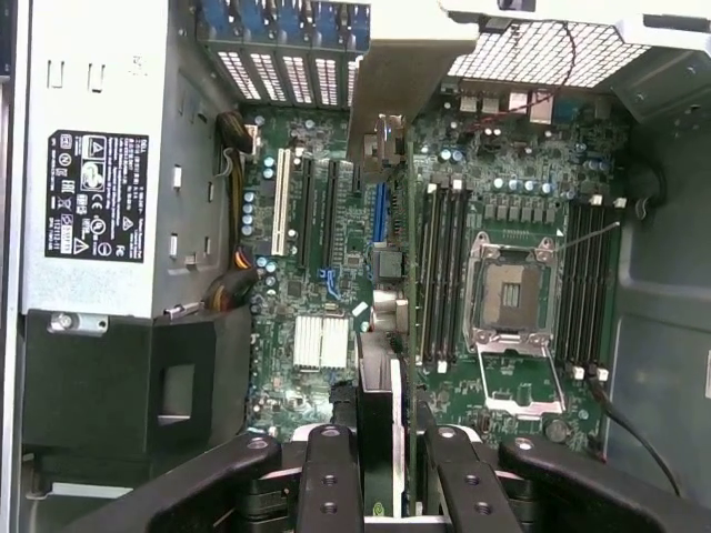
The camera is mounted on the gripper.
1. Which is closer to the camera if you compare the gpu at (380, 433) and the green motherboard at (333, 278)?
The gpu.
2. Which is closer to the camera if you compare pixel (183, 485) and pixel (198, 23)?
Pixel (183, 485).
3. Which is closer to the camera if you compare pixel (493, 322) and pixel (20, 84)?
Pixel (20, 84).
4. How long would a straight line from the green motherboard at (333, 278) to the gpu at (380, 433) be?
255 millimetres.
